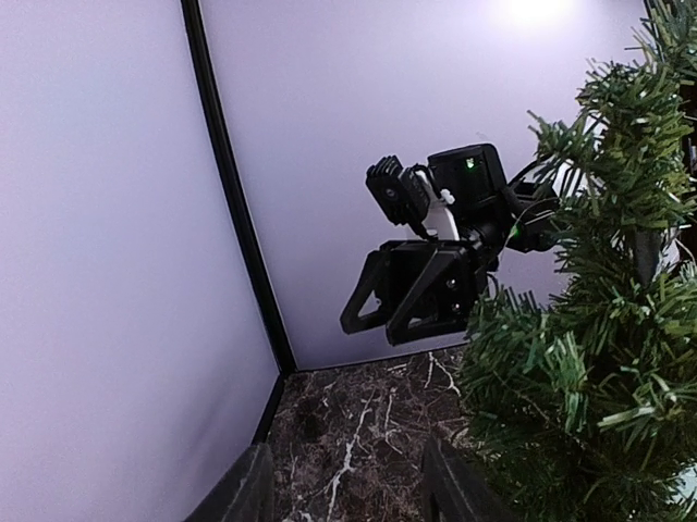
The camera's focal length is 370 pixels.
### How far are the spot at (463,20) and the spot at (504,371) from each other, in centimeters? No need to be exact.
approx 70 cm

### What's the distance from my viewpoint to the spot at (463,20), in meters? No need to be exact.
Around 0.60 m.

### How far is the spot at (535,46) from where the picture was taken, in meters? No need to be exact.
0.59 m from the camera.

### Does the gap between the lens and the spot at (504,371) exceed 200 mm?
No.

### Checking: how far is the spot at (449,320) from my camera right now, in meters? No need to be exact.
Close to 0.29 m.

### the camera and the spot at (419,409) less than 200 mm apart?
No.

